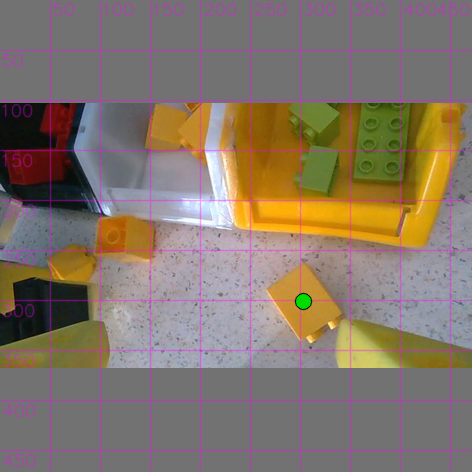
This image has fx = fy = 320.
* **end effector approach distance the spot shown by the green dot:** 9 centimetres
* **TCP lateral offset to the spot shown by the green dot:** 5 centimetres to the right
